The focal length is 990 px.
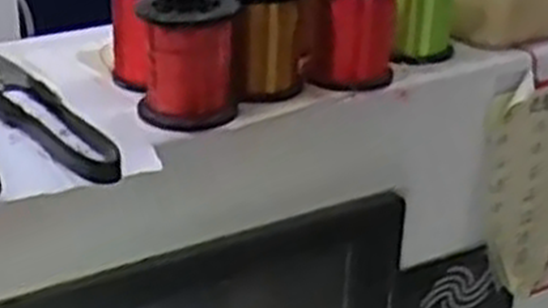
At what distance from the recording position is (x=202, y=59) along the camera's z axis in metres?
0.261

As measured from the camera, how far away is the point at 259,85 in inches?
11.22

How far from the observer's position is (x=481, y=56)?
0.319 meters

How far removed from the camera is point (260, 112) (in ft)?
0.897

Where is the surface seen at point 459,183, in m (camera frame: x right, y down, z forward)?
(0.059, 0.010, 0.325)

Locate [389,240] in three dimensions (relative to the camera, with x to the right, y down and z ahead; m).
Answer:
(0.036, 0.027, 0.311)

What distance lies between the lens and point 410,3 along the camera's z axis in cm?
31.1

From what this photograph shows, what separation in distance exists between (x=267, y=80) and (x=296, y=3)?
2.3 cm

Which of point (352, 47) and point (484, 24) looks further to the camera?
point (484, 24)

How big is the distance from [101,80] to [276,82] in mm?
52

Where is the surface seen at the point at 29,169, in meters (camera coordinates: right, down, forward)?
(-0.060, 0.004, 0.237)

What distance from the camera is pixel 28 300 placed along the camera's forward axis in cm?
24.7

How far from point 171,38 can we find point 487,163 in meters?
0.123

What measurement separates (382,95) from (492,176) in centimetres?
5.8

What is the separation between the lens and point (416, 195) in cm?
31.8

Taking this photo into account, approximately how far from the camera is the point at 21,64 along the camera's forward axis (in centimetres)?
30.0

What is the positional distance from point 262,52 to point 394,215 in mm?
67

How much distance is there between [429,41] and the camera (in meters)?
0.317

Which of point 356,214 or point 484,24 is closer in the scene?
point 356,214

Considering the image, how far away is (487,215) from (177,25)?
13.6 centimetres
